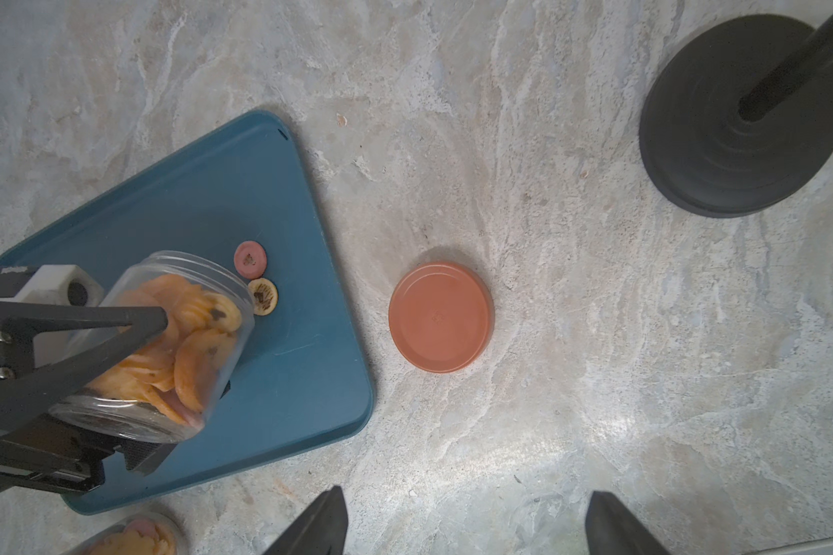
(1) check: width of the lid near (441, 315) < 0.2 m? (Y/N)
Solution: Y
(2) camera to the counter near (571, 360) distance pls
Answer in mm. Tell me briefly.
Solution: The depth of the counter near (571, 360) is 263 mm.
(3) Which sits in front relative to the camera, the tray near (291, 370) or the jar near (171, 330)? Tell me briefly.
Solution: Depth-wise, of the tray near (291, 370) and the jar near (171, 330), the nearer is the jar.
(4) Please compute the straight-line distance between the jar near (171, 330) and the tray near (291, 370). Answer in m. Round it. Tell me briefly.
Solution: The jar near (171, 330) and the tray near (291, 370) sit about 0.10 m from each other.
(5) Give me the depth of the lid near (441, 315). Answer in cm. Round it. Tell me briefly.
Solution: The z-distance from the camera to the lid near (441, 315) is 26 cm.
